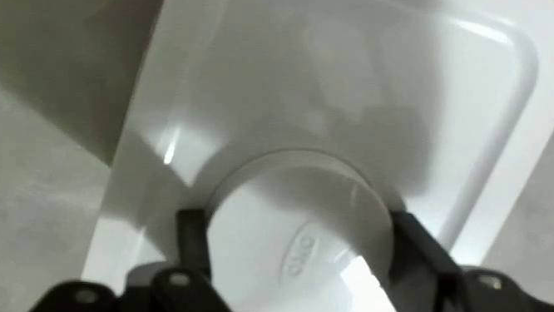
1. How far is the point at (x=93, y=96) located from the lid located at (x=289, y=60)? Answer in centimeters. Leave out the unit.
18.6
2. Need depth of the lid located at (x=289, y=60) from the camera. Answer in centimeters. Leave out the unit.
16.7
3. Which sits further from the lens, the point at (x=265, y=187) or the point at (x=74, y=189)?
point at (x=74, y=189)
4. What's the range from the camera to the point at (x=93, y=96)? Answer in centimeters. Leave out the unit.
32.2
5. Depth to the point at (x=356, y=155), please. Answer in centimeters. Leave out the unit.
18.0
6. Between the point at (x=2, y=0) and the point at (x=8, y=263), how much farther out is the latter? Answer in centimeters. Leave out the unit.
6.0
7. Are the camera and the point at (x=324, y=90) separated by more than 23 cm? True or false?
False.
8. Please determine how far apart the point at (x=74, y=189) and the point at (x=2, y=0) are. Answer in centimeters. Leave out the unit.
11.1
